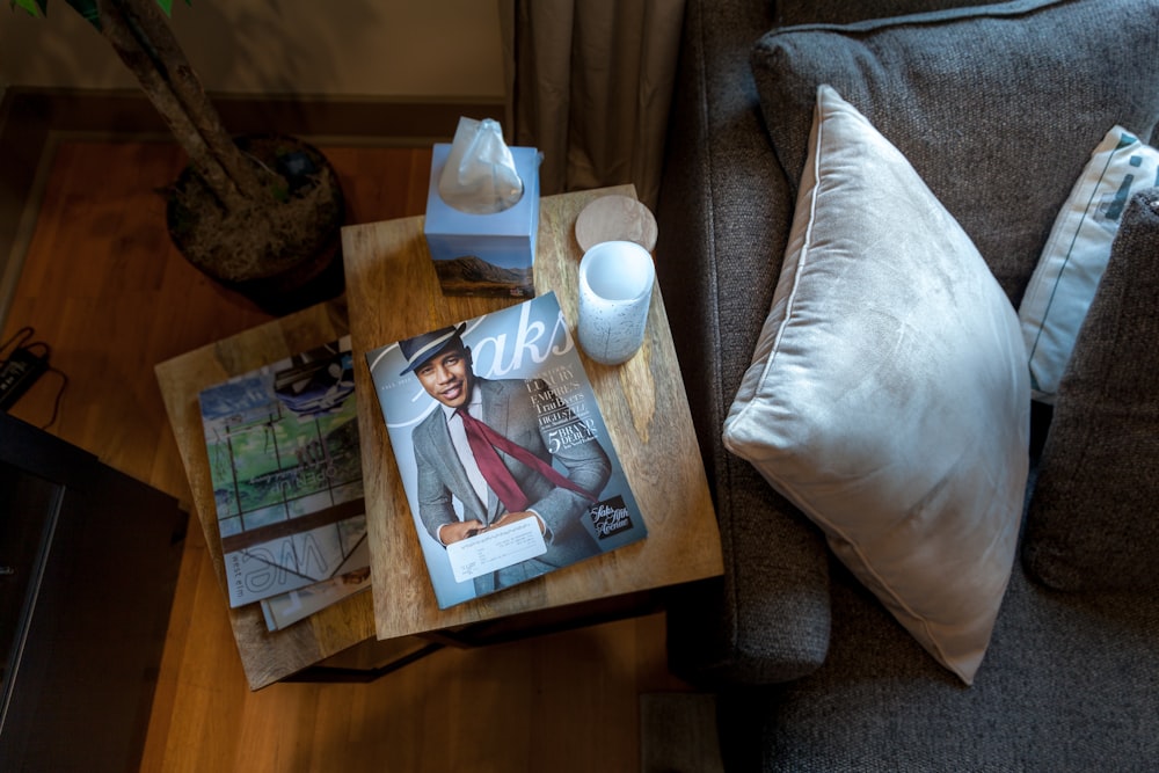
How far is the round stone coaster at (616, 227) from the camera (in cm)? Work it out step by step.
Edges: (574, 225), (657, 225)
Real size: about 10.5 cm
Apparent size = 657 - 574 = 83 px
Focal length: about 730 px
Depth = focal length * real size / apparent size = 730 * 10.5 / 83 = 92.3 cm
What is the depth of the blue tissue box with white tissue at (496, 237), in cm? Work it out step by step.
Edges: (511, 146), (511, 297)
Real size: about 17.0 cm
Apparent size = 297 - 146 = 151 px
Depth = focal length * real size / apparent size = 730 * 17.0 / 151 = 82.2 cm
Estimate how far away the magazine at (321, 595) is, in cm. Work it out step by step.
Edges: (263, 618), (370, 579)
Real size: about 15.7 cm
Apparent size = sqrt((370 - 263)^2 + (618 - 579)^2) = 114 px
Depth = focal length * real size / apparent size = 730 * 15.7 / 114 = 100.5 cm
